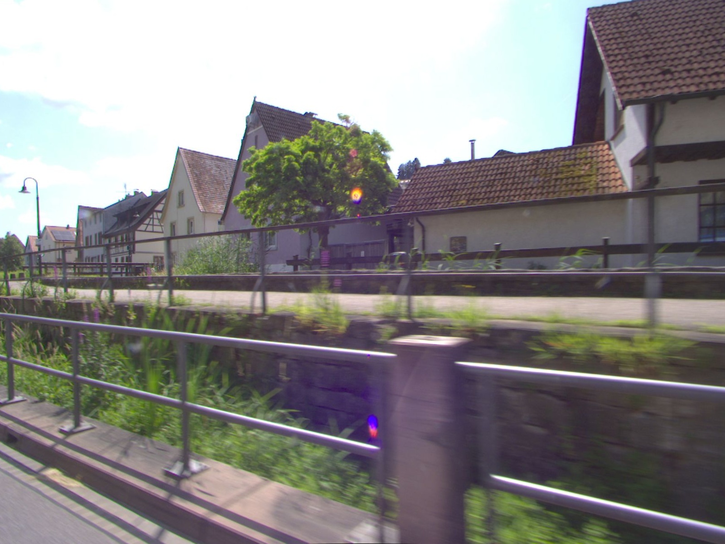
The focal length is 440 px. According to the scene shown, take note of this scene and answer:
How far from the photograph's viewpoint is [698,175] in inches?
419

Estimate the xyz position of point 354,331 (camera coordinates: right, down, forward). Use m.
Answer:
(-0.08, 0.56, 4.33)

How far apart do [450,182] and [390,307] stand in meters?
11.3

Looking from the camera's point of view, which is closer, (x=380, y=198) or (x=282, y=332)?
(x=282, y=332)

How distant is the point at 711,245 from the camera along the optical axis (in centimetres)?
929

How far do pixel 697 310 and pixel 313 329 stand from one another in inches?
144

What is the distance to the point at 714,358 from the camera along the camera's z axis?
107 inches

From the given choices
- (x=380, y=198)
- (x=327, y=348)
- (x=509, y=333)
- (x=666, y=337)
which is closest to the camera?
(x=666, y=337)

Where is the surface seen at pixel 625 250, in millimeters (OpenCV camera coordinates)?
(5772, -464, 9811)

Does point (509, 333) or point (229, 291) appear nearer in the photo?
point (509, 333)

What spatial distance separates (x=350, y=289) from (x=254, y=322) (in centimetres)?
299

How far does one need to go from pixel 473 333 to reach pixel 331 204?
1329cm

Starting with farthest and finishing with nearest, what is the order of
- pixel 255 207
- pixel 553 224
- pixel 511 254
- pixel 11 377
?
pixel 255 207, pixel 553 224, pixel 511 254, pixel 11 377

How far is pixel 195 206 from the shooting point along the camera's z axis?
130 ft

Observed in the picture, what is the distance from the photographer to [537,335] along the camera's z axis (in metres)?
3.31

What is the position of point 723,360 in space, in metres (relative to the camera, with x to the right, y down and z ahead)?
(2.20, 0.52, 2.71)

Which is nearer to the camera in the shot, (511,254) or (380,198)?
(511,254)

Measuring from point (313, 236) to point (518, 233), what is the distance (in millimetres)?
12610

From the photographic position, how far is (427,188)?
590 inches

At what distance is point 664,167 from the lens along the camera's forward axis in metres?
10.8

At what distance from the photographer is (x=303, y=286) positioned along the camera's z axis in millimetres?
8496

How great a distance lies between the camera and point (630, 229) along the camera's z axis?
11.3 meters

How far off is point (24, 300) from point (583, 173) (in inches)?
570
